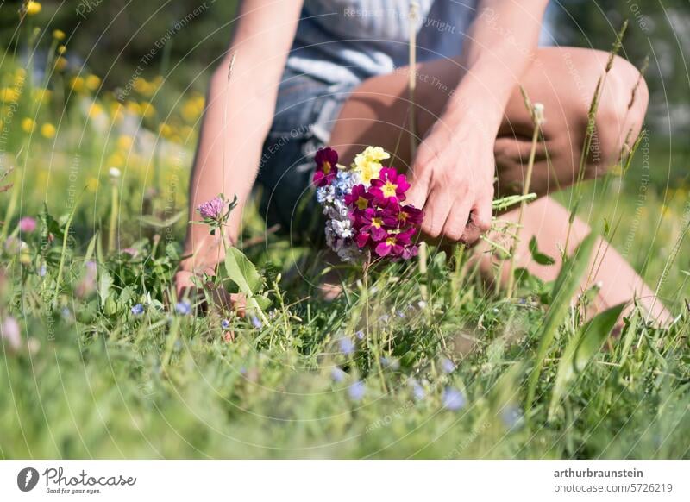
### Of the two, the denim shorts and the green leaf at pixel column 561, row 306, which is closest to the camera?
The green leaf

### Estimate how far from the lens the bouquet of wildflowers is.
94.6 cm

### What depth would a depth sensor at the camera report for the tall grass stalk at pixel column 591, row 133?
98.2 cm

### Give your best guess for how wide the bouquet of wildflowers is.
11.4 cm

